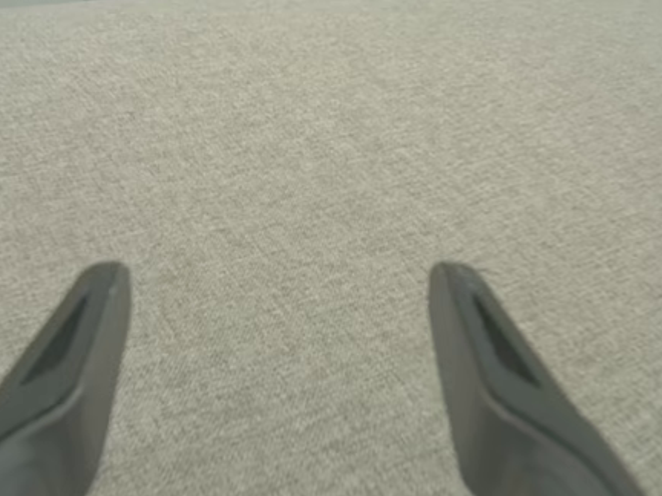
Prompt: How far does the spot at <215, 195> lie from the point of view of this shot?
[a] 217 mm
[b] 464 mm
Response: a

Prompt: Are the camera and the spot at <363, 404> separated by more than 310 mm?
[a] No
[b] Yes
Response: a

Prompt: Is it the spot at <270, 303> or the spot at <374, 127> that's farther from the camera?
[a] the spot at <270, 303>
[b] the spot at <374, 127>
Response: b

